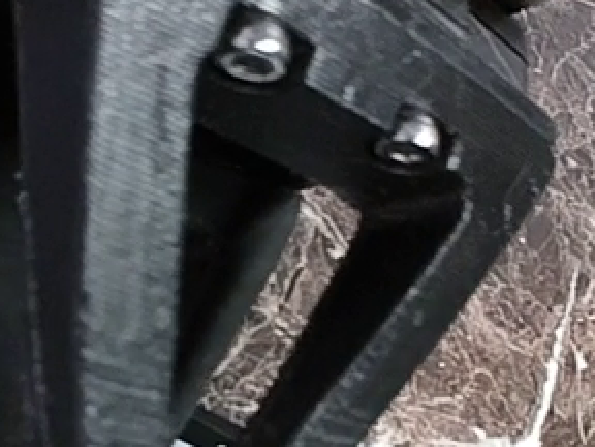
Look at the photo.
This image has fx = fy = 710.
- How far into the scene is the surface at 581,400, counting from the camera? (in m) Digits only.
= 0.286
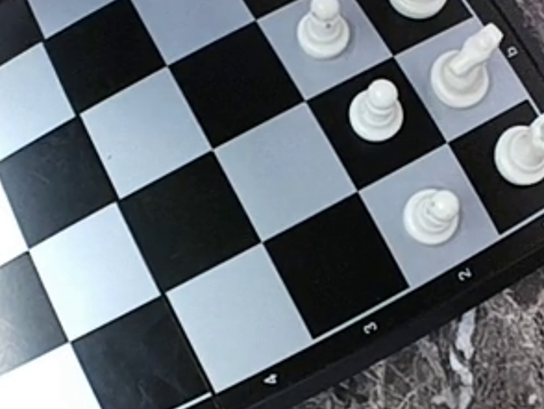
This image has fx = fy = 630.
- How far into the scene is the surface at 123,256, counting from the camera? (in m) Digits only.
= 0.184
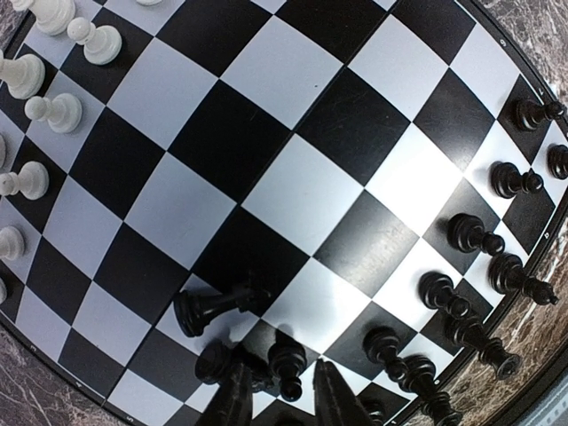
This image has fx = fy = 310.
- How far into the scene is the surface at 485,143, counting from the camera? (in m) Digits only.
= 0.105
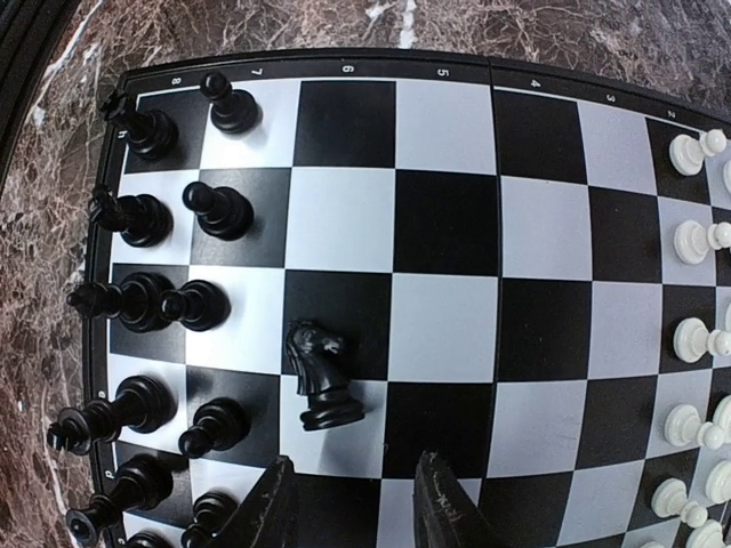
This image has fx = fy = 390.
- How far into the scene is the surface at 438,214, counting from the camera? (in m) Digits only.
= 0.113
